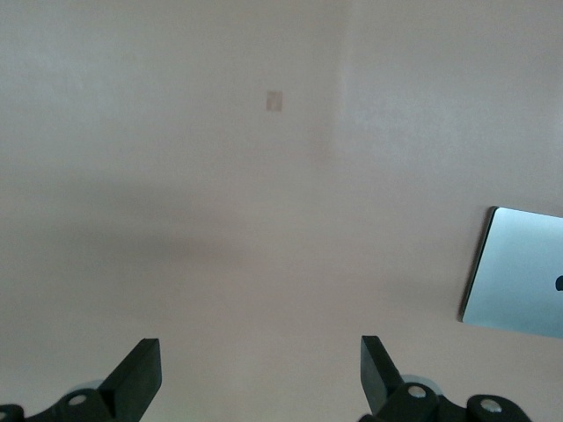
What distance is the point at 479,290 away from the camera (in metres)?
0.579

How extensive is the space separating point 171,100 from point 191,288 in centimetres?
30.3

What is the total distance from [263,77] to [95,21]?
0.835ft

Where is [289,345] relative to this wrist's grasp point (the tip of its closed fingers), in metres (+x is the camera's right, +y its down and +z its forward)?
(0.020, 0.166, 0.431)

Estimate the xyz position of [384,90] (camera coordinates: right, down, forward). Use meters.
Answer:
(0.153, -0.190, 0.516)

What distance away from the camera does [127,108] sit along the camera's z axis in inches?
20.23

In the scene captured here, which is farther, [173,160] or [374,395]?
[173,160]

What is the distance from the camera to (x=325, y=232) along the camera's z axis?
21.96 inches

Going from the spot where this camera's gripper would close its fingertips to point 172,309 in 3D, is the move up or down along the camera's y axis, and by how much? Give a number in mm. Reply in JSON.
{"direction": "down", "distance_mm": 100}

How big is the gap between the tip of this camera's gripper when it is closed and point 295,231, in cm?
39.4

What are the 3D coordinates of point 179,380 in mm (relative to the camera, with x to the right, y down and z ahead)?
(-188, 295, 604)

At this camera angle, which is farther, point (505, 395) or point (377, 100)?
point (505, 395)

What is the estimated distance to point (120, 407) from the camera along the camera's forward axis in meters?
0.115

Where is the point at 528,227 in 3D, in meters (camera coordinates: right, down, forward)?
(0.402, 0.021, 0.557)

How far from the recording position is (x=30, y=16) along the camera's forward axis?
1.595 ft

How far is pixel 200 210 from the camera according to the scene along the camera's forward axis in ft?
1.791

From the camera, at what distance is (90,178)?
0.533 m

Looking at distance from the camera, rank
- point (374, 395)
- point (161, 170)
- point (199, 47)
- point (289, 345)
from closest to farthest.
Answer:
point (374, 395) < point (199, 47) < point (161, 170) < point (289, 345)

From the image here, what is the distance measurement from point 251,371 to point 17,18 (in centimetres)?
65.7

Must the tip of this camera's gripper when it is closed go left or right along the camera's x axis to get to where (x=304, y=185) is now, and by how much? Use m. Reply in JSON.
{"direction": "right", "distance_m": 0.043}

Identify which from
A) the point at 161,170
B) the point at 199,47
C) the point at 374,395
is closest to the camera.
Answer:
the point at 374,395

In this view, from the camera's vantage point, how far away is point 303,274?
57.1 cm

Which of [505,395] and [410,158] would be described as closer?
[410,158]

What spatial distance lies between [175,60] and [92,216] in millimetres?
278

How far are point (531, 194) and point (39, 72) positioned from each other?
0.790 m

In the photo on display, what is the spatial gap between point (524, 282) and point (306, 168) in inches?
16.63

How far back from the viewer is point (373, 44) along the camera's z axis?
0.503 metres
